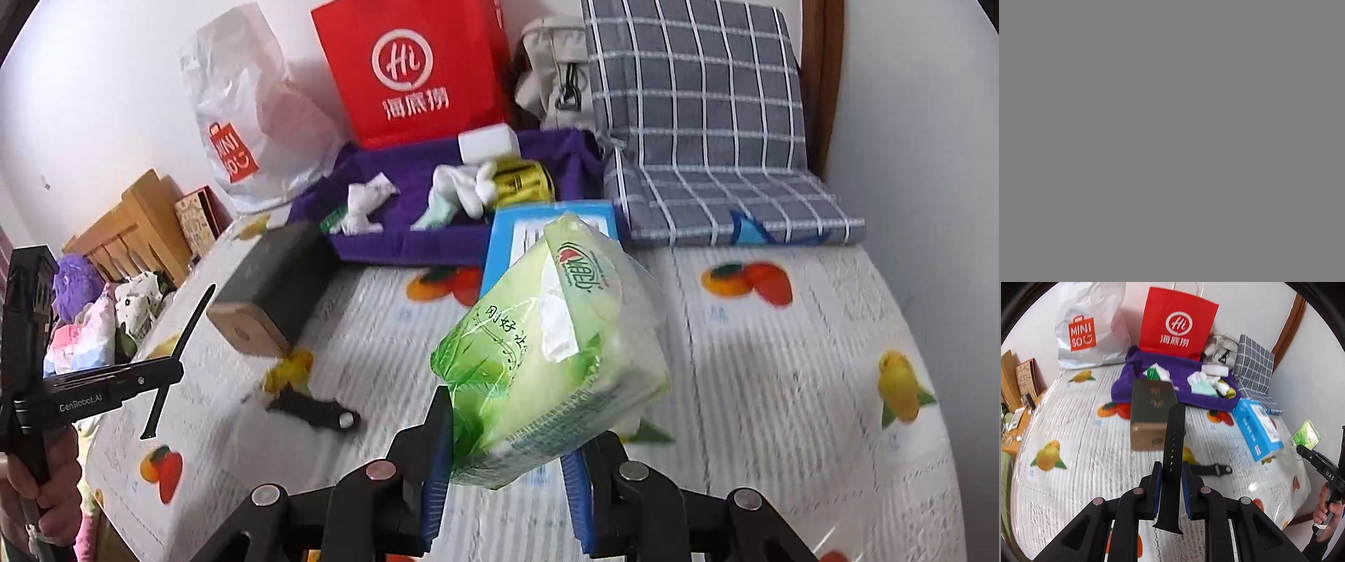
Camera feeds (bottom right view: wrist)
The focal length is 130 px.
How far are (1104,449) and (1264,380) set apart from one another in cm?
66.4

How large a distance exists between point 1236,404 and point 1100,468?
34.1 centimetres

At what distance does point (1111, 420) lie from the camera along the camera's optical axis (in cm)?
23.8

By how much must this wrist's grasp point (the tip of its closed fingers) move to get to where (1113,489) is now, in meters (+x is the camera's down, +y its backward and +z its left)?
(0.049, -0.037, 0.084)

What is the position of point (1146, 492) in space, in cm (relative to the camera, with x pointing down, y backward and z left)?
(3.9, -7.7, 1.6)

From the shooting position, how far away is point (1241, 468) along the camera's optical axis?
242 millimetres

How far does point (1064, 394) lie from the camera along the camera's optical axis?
0.243m

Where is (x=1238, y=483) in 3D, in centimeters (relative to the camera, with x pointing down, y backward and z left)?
(10.1, -21.9, -13.2)

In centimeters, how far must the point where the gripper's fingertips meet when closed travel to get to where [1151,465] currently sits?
8.4

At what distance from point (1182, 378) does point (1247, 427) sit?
9.21 inches

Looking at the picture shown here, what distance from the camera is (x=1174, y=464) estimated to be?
12.0cm

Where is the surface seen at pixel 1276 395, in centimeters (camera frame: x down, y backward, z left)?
(-21.0, -57.3, -62.1)

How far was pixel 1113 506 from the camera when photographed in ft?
0.223

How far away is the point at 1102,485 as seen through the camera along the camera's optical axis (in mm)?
166

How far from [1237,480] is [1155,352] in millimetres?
442

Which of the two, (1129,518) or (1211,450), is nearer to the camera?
(1129,518)

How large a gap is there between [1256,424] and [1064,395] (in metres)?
0.464

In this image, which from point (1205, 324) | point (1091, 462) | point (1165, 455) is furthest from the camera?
point (1205, 324)

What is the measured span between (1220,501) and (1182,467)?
0.177 feet

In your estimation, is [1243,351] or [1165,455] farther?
[1243,351]

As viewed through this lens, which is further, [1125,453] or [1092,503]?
[1125,453]

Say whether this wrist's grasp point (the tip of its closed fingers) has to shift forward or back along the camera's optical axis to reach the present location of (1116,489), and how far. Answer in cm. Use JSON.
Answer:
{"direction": "forward", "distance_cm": 3.9}

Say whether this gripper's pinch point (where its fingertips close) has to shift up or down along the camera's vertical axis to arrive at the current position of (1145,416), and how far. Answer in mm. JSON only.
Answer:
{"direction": "up", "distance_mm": 57}

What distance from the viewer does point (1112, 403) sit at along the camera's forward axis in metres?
0.262

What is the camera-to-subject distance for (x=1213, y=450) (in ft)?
0.836

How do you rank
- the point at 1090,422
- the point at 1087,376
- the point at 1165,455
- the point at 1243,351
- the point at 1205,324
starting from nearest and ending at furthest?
the point at 1165,455
the point at 1090,422
the point at 1087,376
the point at 1205,324
the point at 1243,351

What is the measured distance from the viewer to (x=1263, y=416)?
281 millimetres
